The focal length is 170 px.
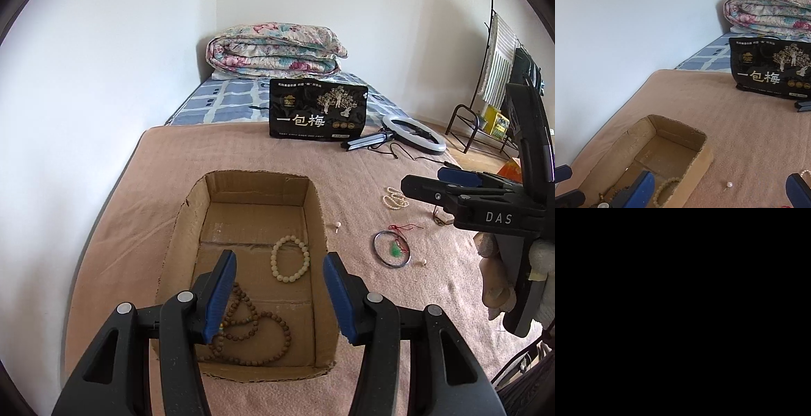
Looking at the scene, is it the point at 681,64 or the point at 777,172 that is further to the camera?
the point at 681,64

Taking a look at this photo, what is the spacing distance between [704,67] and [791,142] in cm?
46.6

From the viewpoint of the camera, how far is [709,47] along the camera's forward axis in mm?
889

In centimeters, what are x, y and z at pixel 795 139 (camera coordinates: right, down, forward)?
(21.6, 6.6, 26.9)

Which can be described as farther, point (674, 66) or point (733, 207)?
point (674, 66)

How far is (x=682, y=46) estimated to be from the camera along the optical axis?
2.593ft

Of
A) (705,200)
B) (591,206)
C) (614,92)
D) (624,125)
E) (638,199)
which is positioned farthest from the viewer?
(614,92)

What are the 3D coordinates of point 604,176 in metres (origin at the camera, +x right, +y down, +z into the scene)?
(-0.169, 0.139, 0.298)

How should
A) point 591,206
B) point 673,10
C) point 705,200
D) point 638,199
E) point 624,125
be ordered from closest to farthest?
point 638,199, point 705,200, point 591,206, point 624,125, point 673,10

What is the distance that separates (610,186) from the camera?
0.30m

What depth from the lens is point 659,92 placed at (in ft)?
1.85

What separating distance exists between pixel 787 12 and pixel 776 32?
0.15 m

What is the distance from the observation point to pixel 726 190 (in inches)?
9.41

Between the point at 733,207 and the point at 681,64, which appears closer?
the point at 733,207

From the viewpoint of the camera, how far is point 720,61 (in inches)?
26.47

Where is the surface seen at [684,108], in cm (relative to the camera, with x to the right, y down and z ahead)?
(0.5, 1.2, 45.4)

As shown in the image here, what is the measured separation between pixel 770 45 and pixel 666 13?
512 mm

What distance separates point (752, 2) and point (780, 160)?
3.129 feet

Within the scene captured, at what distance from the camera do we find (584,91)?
1.533 ft

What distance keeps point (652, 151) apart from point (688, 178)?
14.4 centimetres

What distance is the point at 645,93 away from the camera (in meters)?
0.58

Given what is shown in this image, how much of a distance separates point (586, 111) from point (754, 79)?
505 mm

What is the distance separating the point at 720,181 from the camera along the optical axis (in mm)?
257
